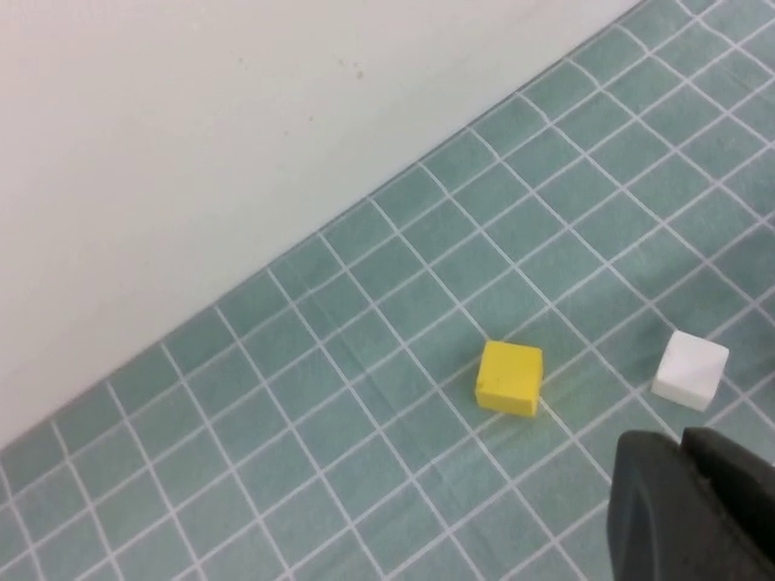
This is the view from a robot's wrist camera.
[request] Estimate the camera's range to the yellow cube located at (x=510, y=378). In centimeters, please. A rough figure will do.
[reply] About 45 cm.
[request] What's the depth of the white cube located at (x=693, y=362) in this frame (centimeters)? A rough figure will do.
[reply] About 44 cm.
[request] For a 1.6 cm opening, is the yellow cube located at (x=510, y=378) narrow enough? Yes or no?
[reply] No.
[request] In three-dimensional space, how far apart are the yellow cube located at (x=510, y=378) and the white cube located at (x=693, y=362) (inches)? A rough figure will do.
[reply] About 4 in.
